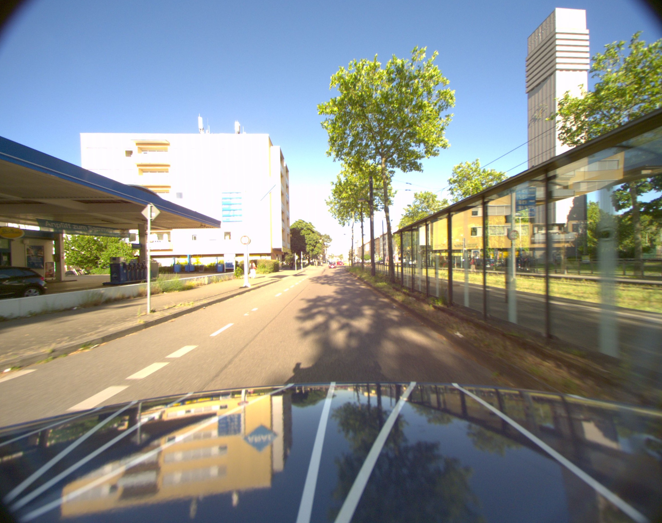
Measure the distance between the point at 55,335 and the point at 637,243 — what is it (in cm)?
2271

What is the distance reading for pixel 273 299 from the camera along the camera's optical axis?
10625 millimetres

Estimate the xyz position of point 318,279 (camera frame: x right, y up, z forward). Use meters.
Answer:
(-1.19, -1.65, 22.21)

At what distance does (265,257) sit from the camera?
3595cm

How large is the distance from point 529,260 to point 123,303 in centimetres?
2412

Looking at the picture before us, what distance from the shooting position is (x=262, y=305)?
9.31m

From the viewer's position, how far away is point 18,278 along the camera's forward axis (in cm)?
900

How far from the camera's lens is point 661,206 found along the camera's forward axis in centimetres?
1823

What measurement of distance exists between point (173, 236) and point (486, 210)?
39.2 meters

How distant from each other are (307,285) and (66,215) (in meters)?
15.1

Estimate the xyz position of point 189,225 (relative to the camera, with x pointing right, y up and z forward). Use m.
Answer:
(-12.01, 3.00, 20.23)

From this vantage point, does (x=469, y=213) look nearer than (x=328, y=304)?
Yes

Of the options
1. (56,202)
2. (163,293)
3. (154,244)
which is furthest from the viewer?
(154,244)

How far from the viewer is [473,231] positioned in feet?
234

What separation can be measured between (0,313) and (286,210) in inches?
1457

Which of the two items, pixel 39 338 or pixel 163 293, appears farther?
pixel 163 293

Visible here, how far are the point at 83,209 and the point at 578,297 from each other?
24.7m

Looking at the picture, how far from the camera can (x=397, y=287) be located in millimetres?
11447

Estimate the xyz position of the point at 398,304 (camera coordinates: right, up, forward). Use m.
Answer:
(2.24, -1.42, 7.85)

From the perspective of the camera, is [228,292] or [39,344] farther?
[228,292]

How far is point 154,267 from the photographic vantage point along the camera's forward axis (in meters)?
19.9

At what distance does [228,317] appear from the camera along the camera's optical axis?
755 centimetres

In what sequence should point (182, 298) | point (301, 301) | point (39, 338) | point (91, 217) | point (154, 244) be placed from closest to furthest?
point (39, 338)
point (301, 301)
point (182, 298)
point (91, 217)
point (154, 244)
